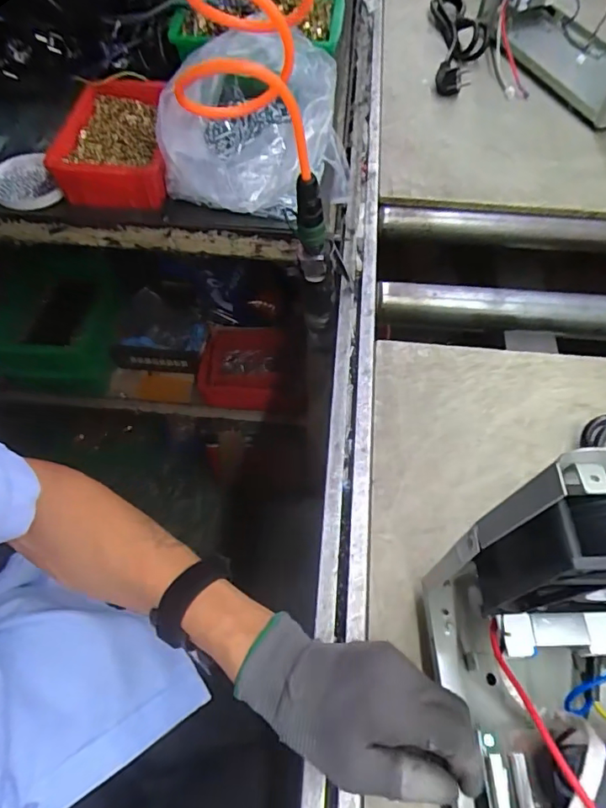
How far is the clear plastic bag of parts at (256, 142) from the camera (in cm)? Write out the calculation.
Opposite edges: (158, 140), (340, 140)
True span ≈ 22.9 cm
Span in pixels = 340 − 158 = 182 px
Focal length ≈ 510 px
Distance = focal length × true span ÷ span in pixels = 510 × 22.9 ÷ 182 = 64.2 cm
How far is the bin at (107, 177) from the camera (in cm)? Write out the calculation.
Opposite edges: (107, 78), (106, 208)
True span ≈ 16.7 cm
Span in pixels = √((107 − 106)² + (208 − 78)²) = 130 px
Distance = focal length × true span ÷ span in pixels = 510 × 16.7 ÷ 130 = 65.5 cm
